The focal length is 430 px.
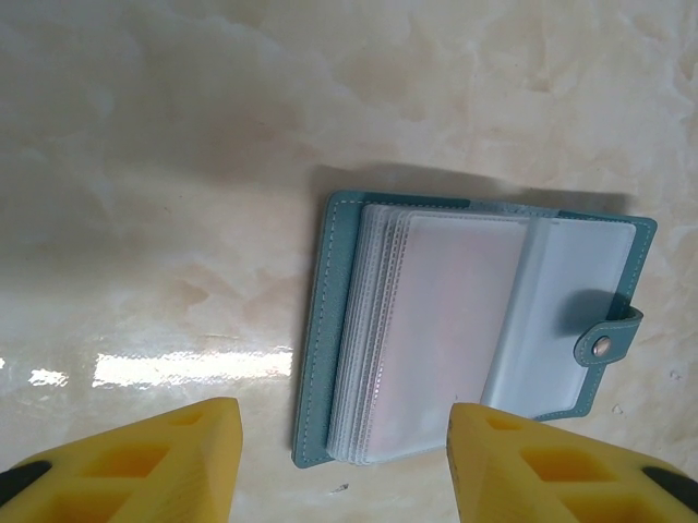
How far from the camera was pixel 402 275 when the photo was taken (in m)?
0.140

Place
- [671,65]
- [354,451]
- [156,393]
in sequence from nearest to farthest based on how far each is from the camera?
[156,393]
[354,451]
[671,65]

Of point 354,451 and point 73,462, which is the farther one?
point 354,451

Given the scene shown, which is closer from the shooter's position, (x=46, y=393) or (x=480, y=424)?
(x=480, y=424)

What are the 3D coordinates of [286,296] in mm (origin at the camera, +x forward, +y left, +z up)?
(143, 18, -11)

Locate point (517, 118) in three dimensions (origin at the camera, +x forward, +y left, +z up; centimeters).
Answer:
(15.9, -6.5, 5.5)

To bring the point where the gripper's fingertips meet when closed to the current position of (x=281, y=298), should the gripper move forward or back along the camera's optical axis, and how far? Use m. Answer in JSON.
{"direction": "forward", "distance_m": 0.049}

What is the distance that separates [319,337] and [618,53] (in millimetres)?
163

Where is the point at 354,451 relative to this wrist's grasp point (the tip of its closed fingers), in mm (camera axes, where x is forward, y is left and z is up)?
(61, -4, -33)

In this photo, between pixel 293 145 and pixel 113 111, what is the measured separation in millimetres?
48

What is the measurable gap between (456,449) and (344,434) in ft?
0.239

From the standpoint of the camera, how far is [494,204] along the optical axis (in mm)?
164

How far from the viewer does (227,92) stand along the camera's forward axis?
0.117 metres

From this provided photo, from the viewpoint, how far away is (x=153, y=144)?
114 millimetres

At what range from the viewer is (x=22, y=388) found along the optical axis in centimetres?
11.9

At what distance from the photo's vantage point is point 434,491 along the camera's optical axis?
206mm

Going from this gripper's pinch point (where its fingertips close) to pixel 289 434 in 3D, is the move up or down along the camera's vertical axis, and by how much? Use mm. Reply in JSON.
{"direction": "down", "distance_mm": 29}

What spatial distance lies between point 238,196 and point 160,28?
0.152 ft

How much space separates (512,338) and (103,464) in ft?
0.492

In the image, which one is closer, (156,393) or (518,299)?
(156,393)

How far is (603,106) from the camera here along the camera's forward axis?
0.175m

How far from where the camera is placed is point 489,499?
0.070 meters

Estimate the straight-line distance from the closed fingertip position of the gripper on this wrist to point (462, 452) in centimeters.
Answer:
2.5

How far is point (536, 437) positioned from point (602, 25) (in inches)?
6.48

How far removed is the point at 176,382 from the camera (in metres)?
0.137

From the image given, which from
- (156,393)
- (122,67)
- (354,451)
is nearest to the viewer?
(122,67)

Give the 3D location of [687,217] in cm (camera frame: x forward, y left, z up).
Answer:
(22.3, -18.2, 2.5)
